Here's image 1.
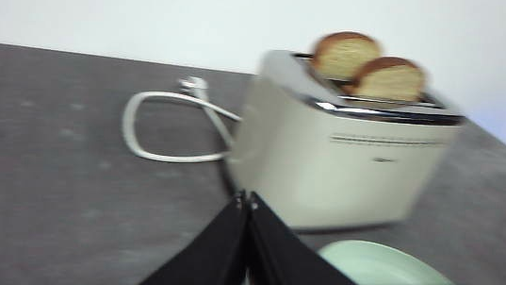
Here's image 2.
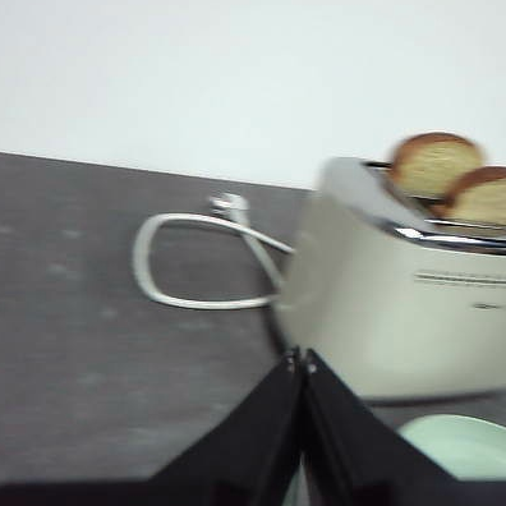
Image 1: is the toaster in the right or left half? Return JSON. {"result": "right"}
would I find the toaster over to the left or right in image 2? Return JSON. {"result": "right"}
